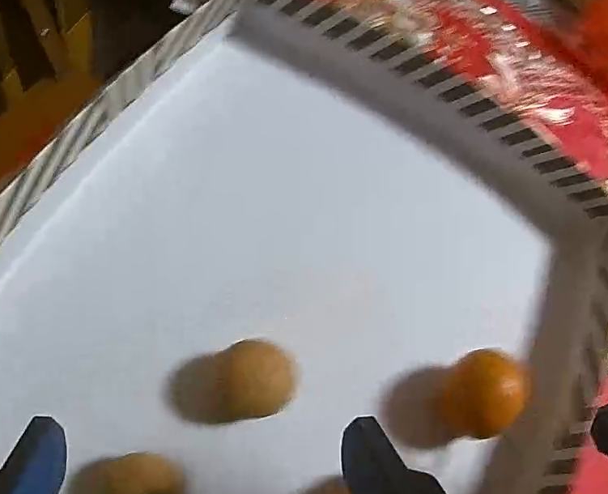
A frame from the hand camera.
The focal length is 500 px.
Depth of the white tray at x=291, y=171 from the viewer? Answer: approximately 21.2 centimetres
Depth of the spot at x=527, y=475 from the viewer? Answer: approximately 17.1 centimetres
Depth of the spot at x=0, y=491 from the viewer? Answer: approximately 7.0 centimetres
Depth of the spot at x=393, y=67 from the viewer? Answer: approximately 22.9 centimetres
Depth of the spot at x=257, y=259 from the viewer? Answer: approximately 19.0 centimetres
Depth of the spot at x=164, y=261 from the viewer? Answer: approximately 18.0 centimetres
